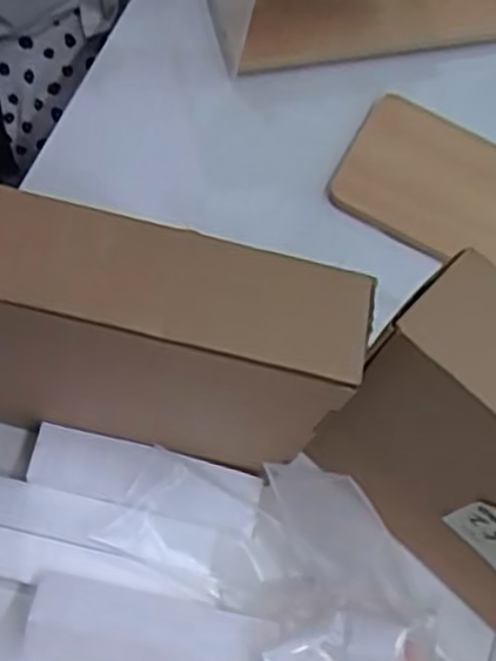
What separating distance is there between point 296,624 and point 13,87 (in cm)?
80.1

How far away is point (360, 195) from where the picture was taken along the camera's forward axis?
83.0 cm

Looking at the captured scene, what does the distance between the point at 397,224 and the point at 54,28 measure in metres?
0.55

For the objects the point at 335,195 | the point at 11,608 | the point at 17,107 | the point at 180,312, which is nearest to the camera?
the point at 180,312

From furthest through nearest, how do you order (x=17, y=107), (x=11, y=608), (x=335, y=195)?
(x=17, y=107)
(x=335, y=195)
(x=11, y=608)

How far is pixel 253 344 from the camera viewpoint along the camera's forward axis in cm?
46.7

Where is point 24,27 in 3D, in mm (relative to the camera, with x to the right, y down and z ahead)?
(-286, -385, 1031)

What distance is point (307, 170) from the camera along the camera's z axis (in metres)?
0.83

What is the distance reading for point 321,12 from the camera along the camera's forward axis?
90.7 cm

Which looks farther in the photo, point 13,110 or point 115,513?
point 13,110

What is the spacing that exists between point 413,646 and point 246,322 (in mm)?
304

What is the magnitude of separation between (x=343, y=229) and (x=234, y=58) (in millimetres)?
233

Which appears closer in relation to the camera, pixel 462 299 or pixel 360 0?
pixel 462 299

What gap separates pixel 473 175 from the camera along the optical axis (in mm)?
838

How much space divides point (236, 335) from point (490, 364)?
0.15 metres

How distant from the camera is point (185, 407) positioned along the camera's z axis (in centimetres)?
57.1

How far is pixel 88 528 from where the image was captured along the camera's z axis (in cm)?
65.5

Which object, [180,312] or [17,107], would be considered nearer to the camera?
[180,312]

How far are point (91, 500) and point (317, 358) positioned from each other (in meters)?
0.29

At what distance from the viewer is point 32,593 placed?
640mm

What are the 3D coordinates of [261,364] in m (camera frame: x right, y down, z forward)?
(0.007, 0.020, 0.470)

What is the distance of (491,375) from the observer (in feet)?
1.57

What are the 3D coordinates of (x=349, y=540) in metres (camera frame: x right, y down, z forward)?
(0.082, 0.172, 0.650)
